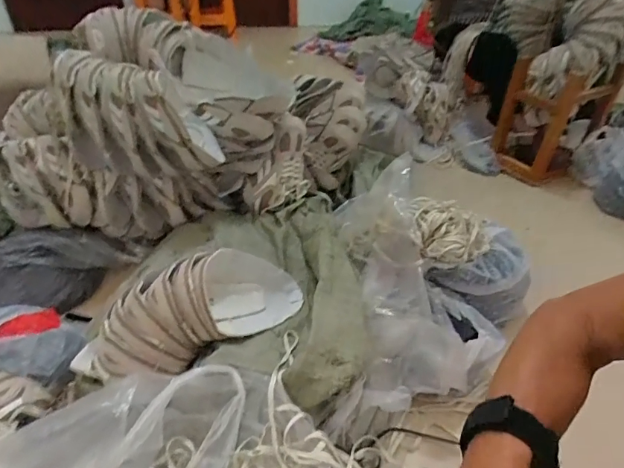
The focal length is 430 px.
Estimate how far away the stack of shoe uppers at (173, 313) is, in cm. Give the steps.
Edge pixels: (73, 371), (283, 269)
Physical size ≈ 42.7 cm
Size in pixels = √((283 - 73)² + (371 - 269)²) = 233 px
Distance from the camera = focal length × physical size / size in pixels = 430 × 42.7 / 233 = 78.8 cm
